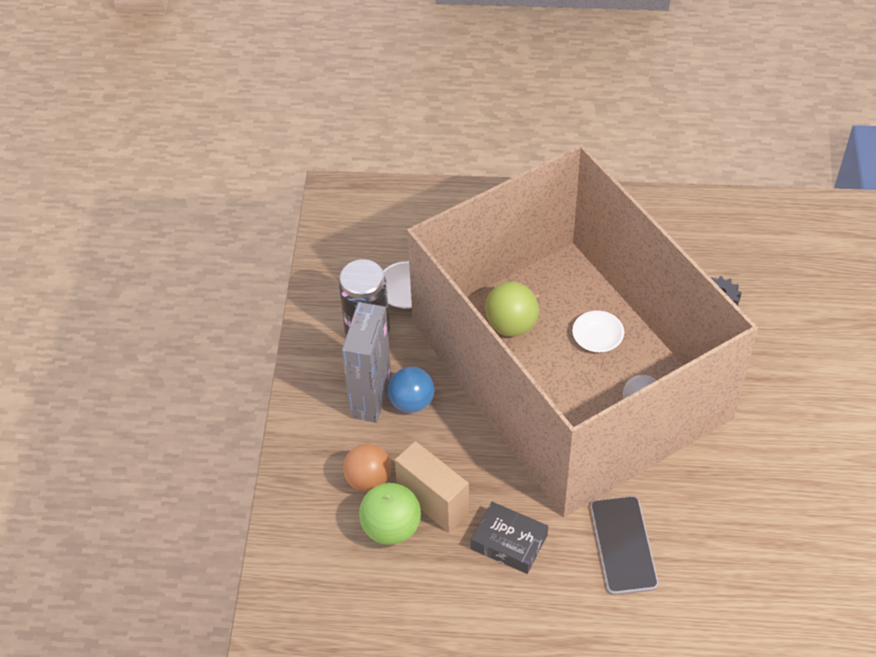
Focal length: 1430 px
Measured from the camera, the box at (434, 486) is 1.9 m away.
From the look of it, the phone at (624, 545) is 1.9 m from the camera.
The range from the camera to pixel (383, 387) is 2.1 m.
Pixel (429, 2) lies at roughly 3.8 m from the camera.
Seen from the camera, the bowl at (598, 331) lies at a depth of 2.2 m.
